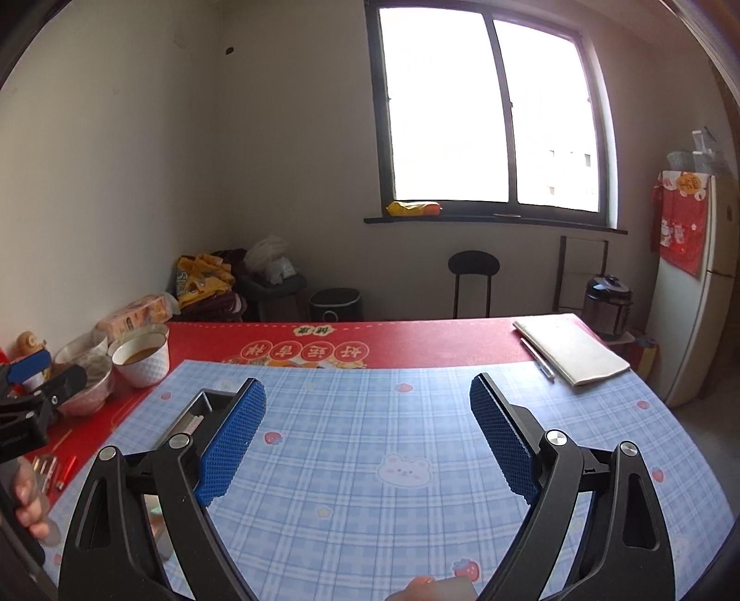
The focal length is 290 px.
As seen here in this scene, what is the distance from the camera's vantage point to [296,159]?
1238 millimetres

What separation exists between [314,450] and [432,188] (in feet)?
4.46

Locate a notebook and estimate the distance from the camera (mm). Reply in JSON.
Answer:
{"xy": [571, 349], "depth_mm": 475}

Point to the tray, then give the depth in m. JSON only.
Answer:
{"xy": [204, 402], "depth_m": 0.397}

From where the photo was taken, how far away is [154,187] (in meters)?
0.83

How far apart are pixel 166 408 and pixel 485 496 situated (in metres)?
0.52

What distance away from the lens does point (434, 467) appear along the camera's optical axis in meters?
0.30

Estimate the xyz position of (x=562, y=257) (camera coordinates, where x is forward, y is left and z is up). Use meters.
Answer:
(1.248, -1.056, 0.264)

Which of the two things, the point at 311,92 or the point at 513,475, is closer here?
the point at 513,475

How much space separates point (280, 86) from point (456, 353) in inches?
58.32

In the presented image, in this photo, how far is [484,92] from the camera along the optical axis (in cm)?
111.5

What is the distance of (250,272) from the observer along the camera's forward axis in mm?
1189

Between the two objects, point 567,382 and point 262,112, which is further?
point 262,112

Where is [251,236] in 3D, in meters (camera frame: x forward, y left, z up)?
(1.378, 0.593, 0.366)

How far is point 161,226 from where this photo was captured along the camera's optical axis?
913 mm

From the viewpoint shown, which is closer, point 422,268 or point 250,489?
point 250,489

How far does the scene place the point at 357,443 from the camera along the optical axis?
0.35 m

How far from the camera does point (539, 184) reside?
50.18 inches

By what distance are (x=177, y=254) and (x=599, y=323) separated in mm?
1925

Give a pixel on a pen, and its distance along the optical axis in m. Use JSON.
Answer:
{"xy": [537, 354], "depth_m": 0.485}
